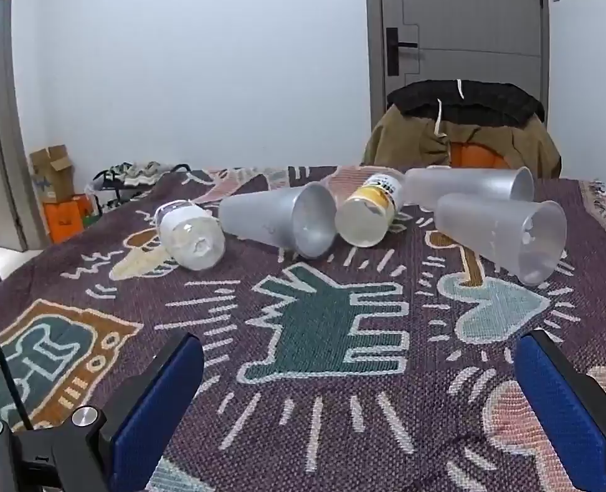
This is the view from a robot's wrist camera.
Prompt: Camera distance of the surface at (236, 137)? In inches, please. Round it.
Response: That's 78 inches.

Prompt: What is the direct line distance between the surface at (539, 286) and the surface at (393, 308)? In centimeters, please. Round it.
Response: I'd say 16 centimeters.

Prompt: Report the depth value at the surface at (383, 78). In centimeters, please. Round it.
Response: It's 168 centimeters away.

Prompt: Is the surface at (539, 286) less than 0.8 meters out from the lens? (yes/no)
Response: yes

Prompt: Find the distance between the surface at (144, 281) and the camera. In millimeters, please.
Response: About 432 millimeters.

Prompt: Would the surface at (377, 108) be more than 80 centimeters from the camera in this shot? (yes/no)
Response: yes

